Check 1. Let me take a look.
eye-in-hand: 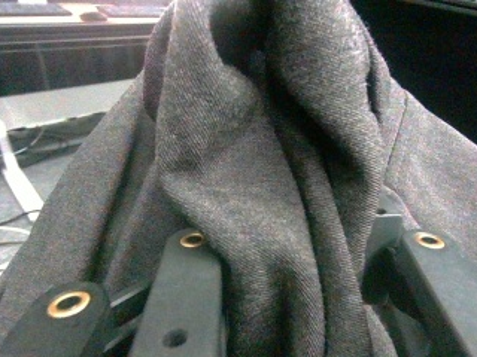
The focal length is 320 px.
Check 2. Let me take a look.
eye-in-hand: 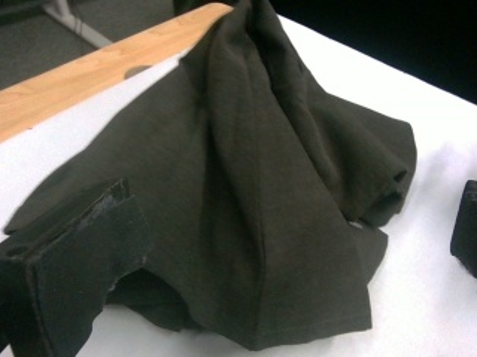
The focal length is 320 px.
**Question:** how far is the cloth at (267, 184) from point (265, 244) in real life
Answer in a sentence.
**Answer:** Taking depth into account, point (265, 244) and the cloth at (267, 184) are 0.1 feet apart.

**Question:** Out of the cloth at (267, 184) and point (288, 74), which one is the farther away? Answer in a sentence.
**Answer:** Between the cloth at (267, 184) and point (288, 74), the more distant from the lens is point (288, 74).

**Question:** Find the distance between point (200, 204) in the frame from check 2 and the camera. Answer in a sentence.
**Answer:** The photo places point (200, 204) in the frame from check 2 at a depth of 0.6 feet.

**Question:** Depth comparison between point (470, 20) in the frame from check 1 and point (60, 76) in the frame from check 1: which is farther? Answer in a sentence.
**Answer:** Comparing point (60, 76) in the frame from check 1 and point (470, 20) in the frame from check 1, the more distant object is point (60, 76) in the frame from check 1.

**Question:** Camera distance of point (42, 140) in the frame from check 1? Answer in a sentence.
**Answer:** Point (42, 140) in the frame from check 1 lies at roughly 5.8 feet from the camera.

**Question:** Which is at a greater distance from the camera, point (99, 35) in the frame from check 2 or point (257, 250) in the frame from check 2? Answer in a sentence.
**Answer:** Of point (99, 35) in the frame from check 2 and point (257, 250) in the frame from check 2, the one farther from the camera is point (99, 35) in the frame from check 2.

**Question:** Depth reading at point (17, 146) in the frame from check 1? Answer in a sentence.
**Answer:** Point (17, 146) in the frame from check 1 is at a depth of 5.5 feet.

